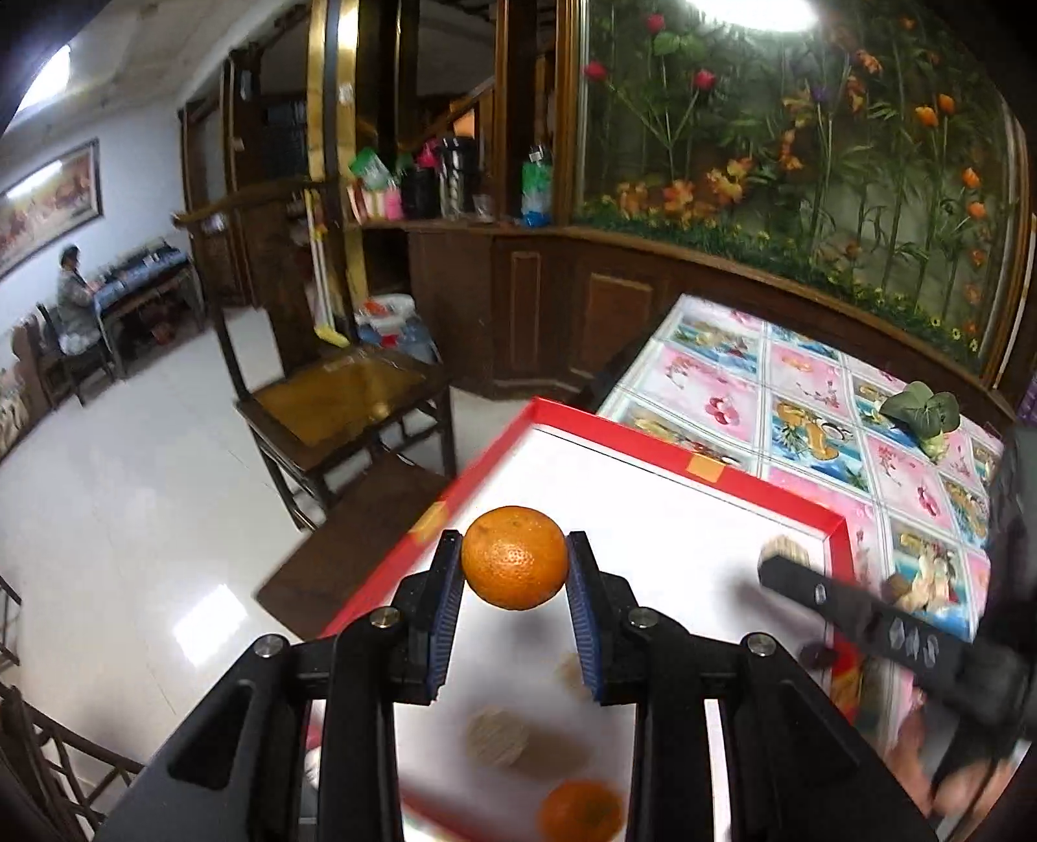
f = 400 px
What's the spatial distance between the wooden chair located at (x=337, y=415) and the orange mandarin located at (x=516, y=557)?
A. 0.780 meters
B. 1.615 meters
A
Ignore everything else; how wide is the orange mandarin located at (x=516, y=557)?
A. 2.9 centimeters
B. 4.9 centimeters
A
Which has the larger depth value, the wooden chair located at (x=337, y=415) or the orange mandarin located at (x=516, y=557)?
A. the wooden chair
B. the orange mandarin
A
